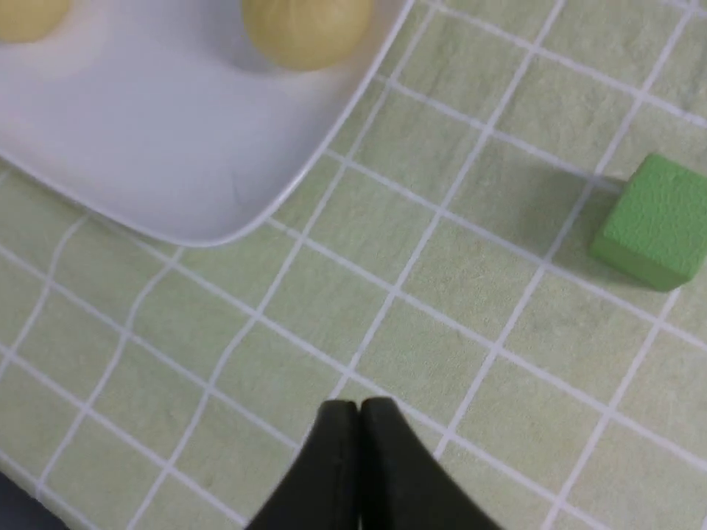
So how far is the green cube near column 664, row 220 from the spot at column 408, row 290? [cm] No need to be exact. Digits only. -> 10
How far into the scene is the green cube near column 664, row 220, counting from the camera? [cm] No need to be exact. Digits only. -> 24
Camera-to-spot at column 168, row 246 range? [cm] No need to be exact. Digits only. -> 31
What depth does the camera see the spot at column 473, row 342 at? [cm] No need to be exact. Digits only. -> 28
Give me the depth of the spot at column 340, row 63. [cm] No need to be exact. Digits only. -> 30
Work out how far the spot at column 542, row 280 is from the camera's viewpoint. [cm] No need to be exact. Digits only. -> 28
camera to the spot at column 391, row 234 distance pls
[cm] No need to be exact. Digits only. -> 29
